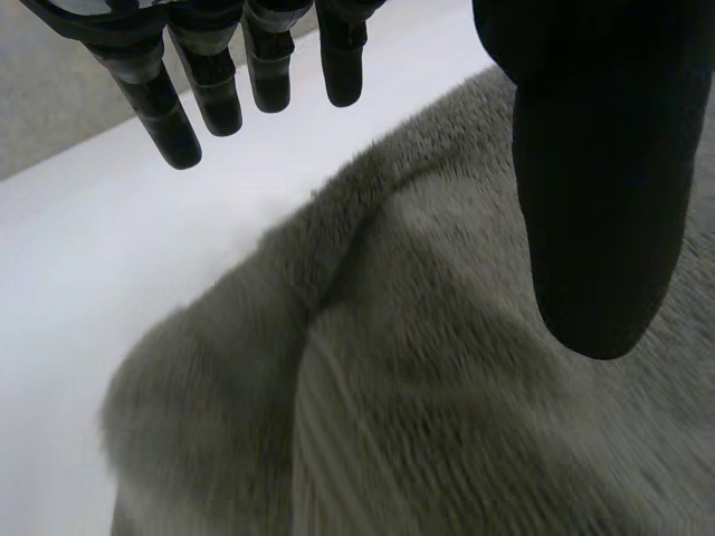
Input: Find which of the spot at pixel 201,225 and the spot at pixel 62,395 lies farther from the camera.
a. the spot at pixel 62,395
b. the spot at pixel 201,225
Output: b.
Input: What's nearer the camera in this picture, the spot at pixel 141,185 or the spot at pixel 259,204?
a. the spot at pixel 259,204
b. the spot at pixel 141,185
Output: a.
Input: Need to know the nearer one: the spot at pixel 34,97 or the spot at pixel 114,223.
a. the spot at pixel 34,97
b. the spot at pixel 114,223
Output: b.
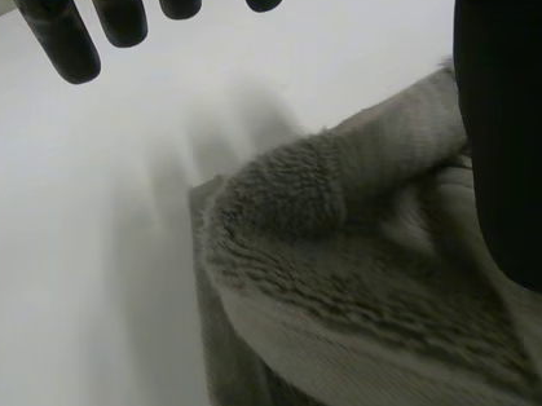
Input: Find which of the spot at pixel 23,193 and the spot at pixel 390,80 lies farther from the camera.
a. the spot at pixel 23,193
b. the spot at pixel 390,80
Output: a.
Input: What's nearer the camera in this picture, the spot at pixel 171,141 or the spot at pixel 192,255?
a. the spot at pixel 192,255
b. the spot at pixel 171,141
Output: a.
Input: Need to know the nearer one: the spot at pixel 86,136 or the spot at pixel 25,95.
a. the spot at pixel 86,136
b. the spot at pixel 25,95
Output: a.
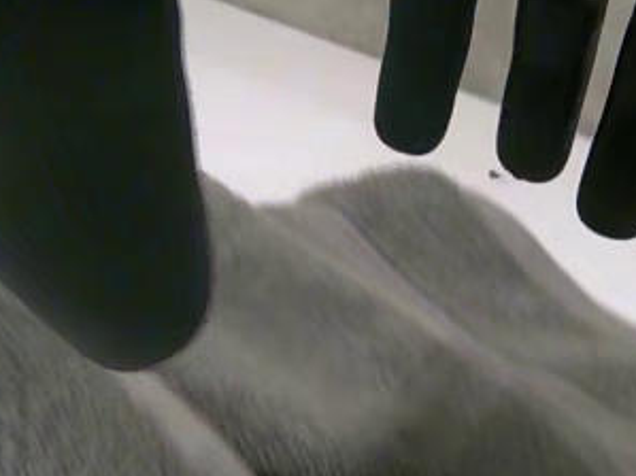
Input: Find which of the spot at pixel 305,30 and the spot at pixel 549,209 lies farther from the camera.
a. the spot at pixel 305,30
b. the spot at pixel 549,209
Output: a.
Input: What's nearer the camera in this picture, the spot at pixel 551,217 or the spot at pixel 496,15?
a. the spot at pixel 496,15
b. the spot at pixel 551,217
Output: b.
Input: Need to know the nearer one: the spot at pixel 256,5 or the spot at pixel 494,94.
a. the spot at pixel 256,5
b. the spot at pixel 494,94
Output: b.
